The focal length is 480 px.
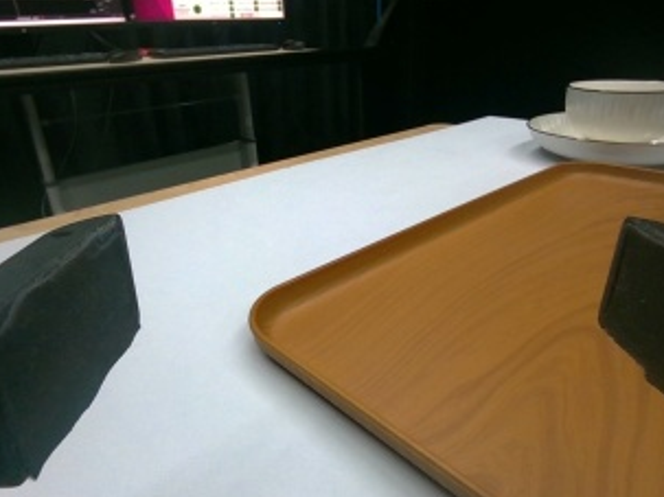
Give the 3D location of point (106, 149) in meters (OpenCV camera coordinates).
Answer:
(-0.810, -0.354, 1.718)

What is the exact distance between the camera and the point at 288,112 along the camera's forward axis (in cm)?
189.9

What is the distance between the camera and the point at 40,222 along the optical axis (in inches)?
17.70

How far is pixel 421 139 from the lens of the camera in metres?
0.626

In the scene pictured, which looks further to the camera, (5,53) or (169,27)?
(169,27)

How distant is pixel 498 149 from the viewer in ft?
1.813

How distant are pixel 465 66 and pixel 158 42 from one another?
3.341ft

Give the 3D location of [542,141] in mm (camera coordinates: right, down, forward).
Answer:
(216, -110, 484)

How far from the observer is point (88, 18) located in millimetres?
1468

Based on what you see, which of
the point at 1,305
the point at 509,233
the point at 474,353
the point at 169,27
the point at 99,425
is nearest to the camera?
the point at 1,305

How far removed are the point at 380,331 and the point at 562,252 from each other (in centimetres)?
14.2

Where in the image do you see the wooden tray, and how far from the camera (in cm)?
(531, 320), 22.7 cm

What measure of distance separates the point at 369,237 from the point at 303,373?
166 mm

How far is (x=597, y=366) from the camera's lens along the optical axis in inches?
7.61

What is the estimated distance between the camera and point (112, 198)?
1643 mm

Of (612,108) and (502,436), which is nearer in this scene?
(502,436)

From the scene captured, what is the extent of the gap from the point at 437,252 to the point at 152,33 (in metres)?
1.611

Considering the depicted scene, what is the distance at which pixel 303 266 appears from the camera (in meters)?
0.298
